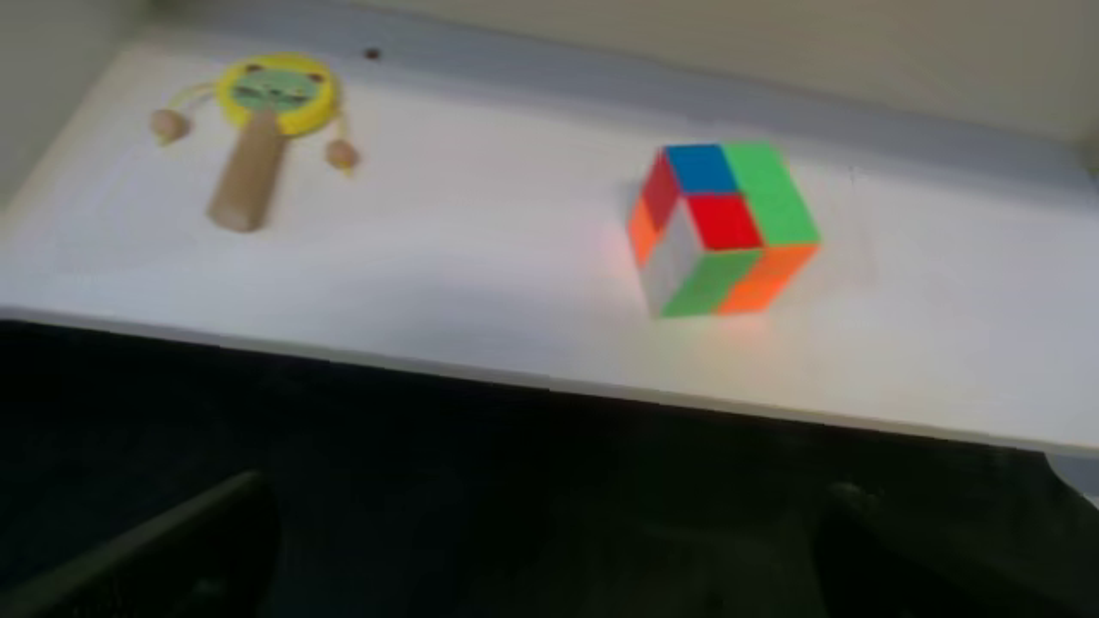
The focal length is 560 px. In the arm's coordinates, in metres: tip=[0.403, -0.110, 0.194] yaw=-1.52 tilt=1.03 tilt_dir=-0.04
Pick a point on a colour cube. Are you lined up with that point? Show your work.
Colour cube: pixel (722, 232)
Going straight down, the gripper lands at: (485, 580)
Gap right in the picture ≈ 0.066 m
Gap up in the picture ≈ 0.103 m
Picture right, in the arm's axes = (cos(yaw), sin(yaw)) = (cos(-1.52), sin(-1.52)) = (0.051, -0.999)
Picture up, in the arm's axes = (-sin(yaw), cos(yaw)) = (0.999, 0.051)
Move = gap right * picture right + gap up * picture up = 0.066 * (0.051, -0.999) + 0.103 * (0.999, 0.051) = (0.106, -0.061) m
Target = tip + move = (0.403, -0.110) + (0.106, -0.061) = (0.509, -0.171) m
Distance to move = sqrt(0.106^2 + (-0.061)^2) = 0.122 m
Lined up (within 0.02 m)? 0.122 >= 0.02, so no
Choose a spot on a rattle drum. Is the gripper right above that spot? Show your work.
Rattle drum: pixel (258, 127)
Going straight down, the gripper lands at: (485, 580)
Gap right in the picture ≈ -0.117 m
Gap up in the picture ≈ 0.162 m
Picture right, in the arm's axes = (cos(yaw), sin(yaw)) = (cos(-1.52), sin(-1.52)) = (0.051, -0.999)
Picture up, in the arm's axes = (-sin(yaw), cos(yaw)) = (0.999, 0.051)
Move = gap right * picture right + gap up * picture up = -0.117 * (0.051, -0.999) + 0.162 * (0.999, 0.051) = (0.156, 0.125) m
Target = tip + move = (0.403, -0.110) + (0.156, 0.125) = (0.559, 0.015) m
Distance to move = sqrt(0.156^2 + 0.125^2) = 0.200 m
Lined up (within 0.02 m)? 0.200 >= 0.02, so no
